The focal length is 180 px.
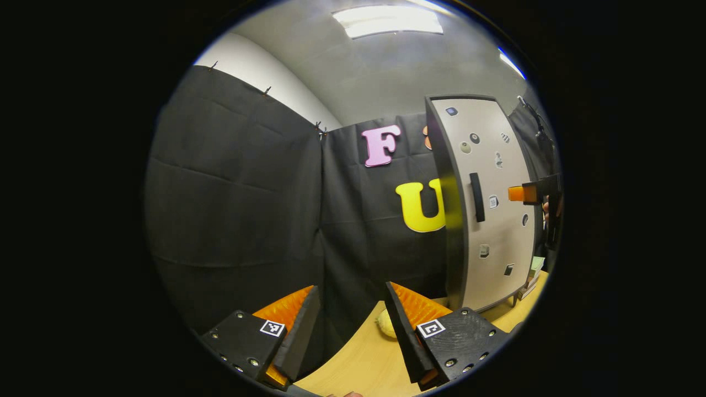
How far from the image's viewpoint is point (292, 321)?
75mm

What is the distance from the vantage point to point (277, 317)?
0.076 m

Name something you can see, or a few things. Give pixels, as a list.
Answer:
- black cloth wall [237, 193]
- cabinet [485, 204]

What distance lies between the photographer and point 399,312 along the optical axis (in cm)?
8.4
